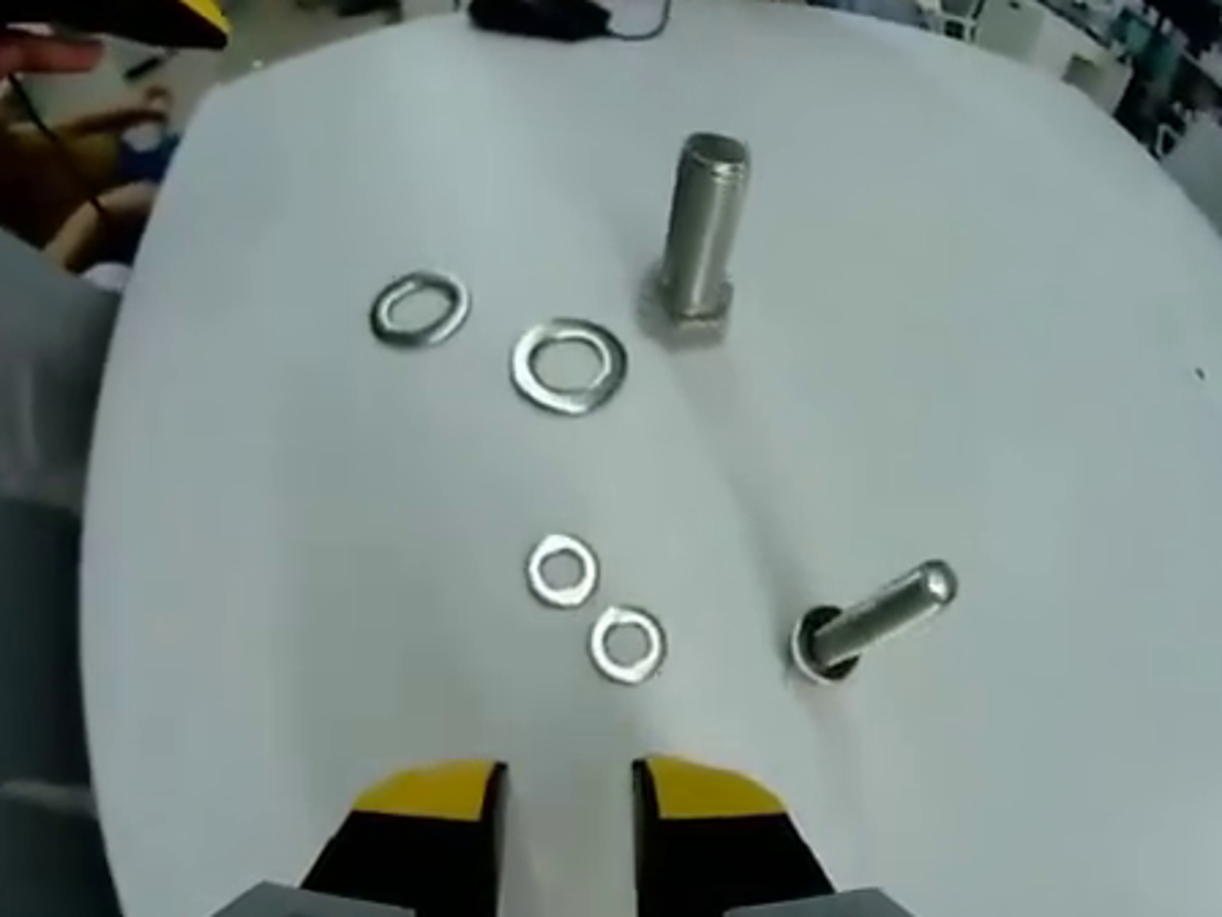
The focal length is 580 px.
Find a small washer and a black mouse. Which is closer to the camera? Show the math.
Small washer: pixel (620, 618), depth ≈ 14.3 cm
Black mouse: pixel (565, 25), depth ≈ 29.0 cm
Comparison: 14.3 < 29.0
Answer: small washer
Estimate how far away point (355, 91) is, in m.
0.280
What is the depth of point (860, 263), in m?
0.196
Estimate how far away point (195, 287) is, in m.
0.208
